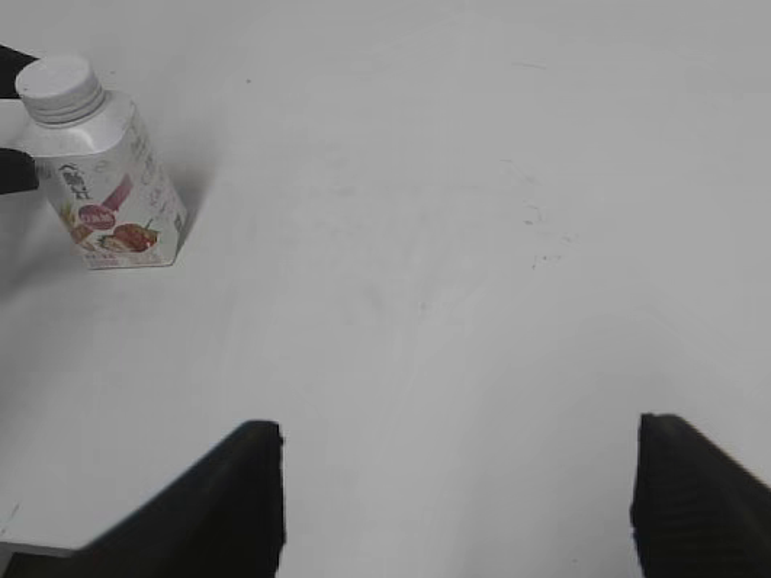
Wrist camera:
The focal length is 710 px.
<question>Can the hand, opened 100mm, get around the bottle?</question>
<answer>Yep</answer>
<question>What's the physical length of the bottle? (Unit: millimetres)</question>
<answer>Approximately 124mm.</answer>
